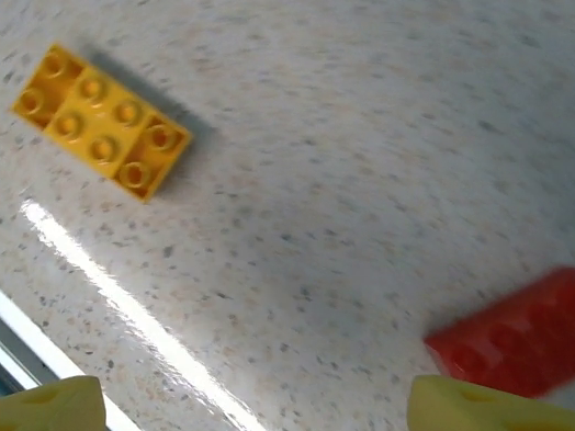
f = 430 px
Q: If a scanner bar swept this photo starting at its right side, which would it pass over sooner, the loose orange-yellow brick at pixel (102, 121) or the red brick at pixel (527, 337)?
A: the red brick
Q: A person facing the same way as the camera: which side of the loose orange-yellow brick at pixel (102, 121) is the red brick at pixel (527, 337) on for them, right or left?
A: right
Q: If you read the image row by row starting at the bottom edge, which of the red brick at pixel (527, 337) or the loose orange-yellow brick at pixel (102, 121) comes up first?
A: the red brick
